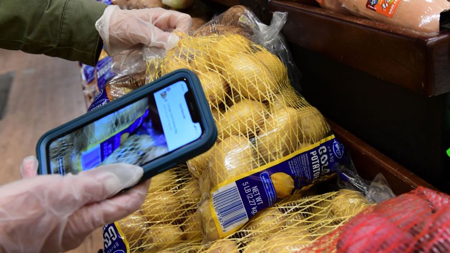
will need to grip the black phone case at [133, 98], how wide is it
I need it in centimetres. 7.9 cm
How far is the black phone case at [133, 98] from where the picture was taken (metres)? 0.473 m
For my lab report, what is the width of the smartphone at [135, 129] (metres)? 0.076 m
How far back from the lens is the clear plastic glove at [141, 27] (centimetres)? 68.0 cm
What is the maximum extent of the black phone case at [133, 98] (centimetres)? 15.5 cm
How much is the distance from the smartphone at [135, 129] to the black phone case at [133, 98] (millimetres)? 30 mm
